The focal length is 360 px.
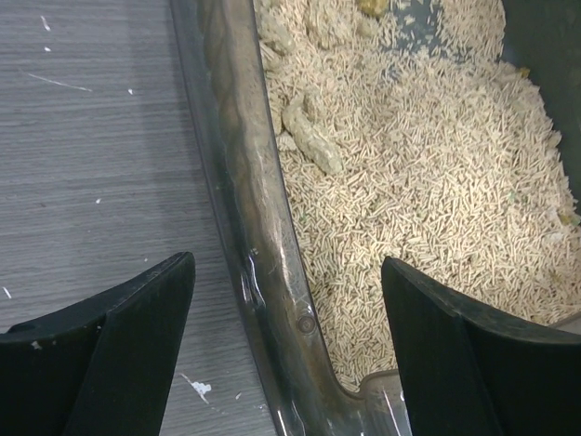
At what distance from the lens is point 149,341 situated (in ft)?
0.336

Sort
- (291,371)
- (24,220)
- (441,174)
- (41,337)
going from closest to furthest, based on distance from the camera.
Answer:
1. (41,337)
2. (291,371)
3. (24,220)
4. (441,174)

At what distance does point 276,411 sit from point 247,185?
0.324ft

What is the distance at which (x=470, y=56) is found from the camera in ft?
0.899

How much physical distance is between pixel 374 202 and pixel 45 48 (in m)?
0.224

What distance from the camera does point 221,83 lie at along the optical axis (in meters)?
0.155

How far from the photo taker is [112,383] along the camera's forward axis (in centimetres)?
8.1

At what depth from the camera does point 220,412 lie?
0.209m

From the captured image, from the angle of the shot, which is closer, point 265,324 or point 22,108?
point 265,324

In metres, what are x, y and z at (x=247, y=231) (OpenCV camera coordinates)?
(-0.018, 0.006, 0.154)

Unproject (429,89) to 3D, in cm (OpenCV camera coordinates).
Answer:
(9.9, -9.1, 25.7)

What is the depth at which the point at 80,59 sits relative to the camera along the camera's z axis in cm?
22.6

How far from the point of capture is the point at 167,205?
0.728 ft

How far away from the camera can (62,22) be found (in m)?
0.227

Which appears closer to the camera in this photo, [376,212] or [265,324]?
[265,324]

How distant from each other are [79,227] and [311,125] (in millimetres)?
150

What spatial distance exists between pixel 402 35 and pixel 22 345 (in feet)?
0.951

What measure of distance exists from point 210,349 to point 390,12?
265 millimetres

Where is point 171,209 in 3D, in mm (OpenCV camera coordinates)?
(-73, -5, 222)

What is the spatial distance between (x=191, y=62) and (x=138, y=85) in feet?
0.262

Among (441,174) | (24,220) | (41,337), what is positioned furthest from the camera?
(441,174)

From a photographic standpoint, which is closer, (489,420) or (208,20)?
(489,420)

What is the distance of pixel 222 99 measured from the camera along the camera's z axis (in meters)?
0.156
